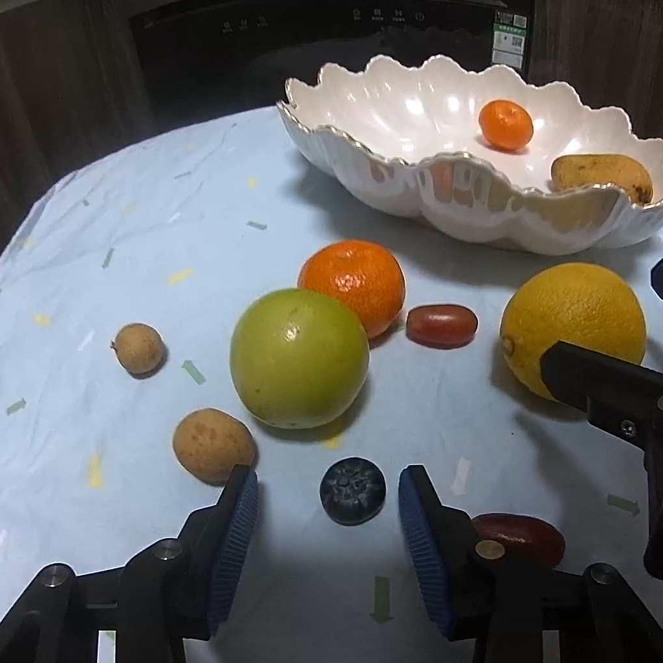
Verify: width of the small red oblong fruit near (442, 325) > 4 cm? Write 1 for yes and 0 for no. 0
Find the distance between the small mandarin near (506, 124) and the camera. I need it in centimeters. 25.0 cm
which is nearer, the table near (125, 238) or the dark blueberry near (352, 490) the dark blueberry
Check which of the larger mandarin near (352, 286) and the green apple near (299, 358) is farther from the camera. the larger mandarin
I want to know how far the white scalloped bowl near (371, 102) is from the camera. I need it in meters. 0.281 m
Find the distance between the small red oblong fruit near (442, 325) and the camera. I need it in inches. 6.3 in
